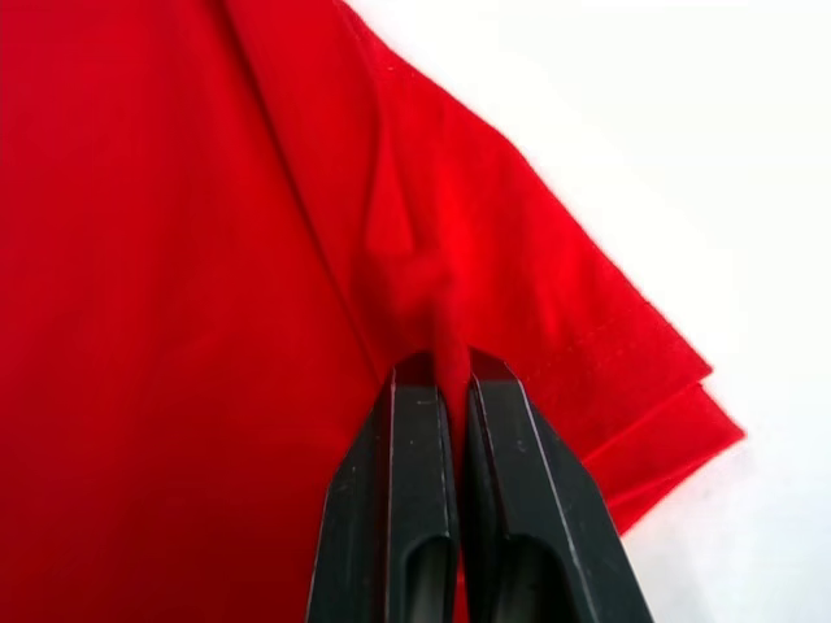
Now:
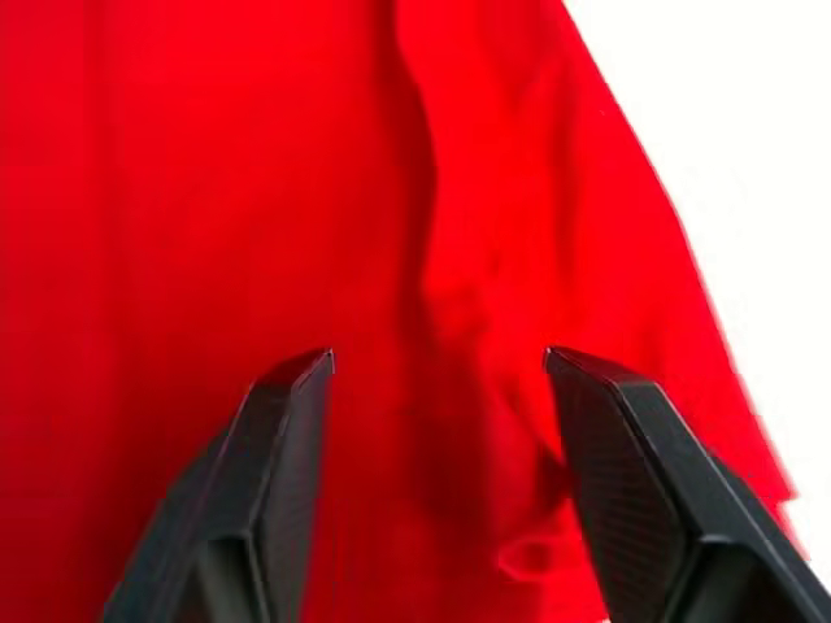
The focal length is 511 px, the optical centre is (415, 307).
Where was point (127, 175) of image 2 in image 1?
out of view
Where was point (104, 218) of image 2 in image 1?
out of view
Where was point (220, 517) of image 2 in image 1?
on the gripper
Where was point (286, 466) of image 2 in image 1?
on the gripper
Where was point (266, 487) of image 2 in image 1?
on the gripper
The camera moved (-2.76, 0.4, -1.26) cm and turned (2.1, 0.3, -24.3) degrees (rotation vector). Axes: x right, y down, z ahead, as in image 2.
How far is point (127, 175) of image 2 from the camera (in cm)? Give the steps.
Match in image 1: out of view, so can't triangulate
Estimated depth ~ 12.2 cm
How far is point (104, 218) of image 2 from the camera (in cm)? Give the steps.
Match in image 1: out of view, so can't triangulate
Estimated depth ~ 11.6 cm
